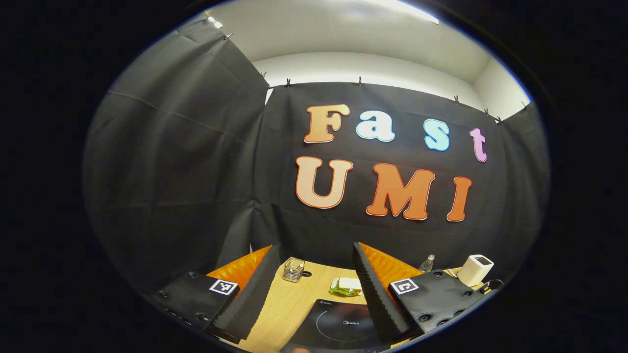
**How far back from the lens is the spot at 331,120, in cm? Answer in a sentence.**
The estimated depth of the spot at 331,120 from the camera is 84.3 cm.

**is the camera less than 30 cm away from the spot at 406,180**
no

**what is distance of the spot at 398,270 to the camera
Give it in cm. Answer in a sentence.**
In this image, the depth of the spot at 398,270 is roughly 8.0 cm.

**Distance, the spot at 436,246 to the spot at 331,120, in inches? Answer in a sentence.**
Measured point to point, the spot at 436,246 and the spot at 331,120 are 41.0 in apart.

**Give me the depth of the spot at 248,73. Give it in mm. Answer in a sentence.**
Measured from the camera, the spot at 248,73 is 659 mm away.

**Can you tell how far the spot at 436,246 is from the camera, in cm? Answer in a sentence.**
In camera coordinates, the spot at 436,246 has a depth of 60.9 cm.

